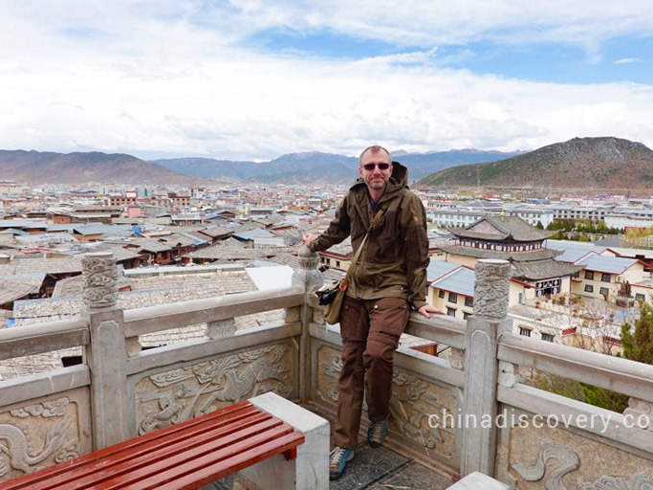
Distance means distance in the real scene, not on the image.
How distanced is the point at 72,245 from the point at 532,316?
37373 millimetres

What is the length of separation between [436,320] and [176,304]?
74.2 inches

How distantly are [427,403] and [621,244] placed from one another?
5074 centimetres

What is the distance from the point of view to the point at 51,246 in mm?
39087

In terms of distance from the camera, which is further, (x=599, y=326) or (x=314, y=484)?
(x=599, y=326)

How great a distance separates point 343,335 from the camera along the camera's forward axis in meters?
3.46

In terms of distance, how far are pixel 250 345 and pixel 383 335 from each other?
4.24 feet

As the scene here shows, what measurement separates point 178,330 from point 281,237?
1459 inches

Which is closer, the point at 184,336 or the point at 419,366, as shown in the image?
the point at 419,366

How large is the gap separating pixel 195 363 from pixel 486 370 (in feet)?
6.90

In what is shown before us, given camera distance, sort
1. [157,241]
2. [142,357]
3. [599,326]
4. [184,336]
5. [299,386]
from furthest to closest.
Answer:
[157,241], [599,326], [184,336], [299,386], [142,357]

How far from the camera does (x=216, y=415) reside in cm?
292

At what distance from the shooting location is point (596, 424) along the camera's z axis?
2.50 metres

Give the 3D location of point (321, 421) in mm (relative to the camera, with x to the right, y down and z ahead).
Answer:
(-29, 1075, 2773)

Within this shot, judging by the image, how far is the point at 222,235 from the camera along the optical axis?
5198 centimetres

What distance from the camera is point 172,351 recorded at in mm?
3333

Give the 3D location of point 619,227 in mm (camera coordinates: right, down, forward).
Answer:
(43450, -2620, 68043)

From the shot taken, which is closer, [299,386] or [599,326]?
[299,386]

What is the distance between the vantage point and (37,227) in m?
50.1

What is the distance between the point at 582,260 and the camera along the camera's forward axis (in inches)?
1410

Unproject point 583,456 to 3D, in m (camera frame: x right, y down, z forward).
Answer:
(1.45, 1.20, 2.58)

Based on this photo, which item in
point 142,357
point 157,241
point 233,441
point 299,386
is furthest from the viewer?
point 157,241

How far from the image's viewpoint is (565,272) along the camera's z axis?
112 ft
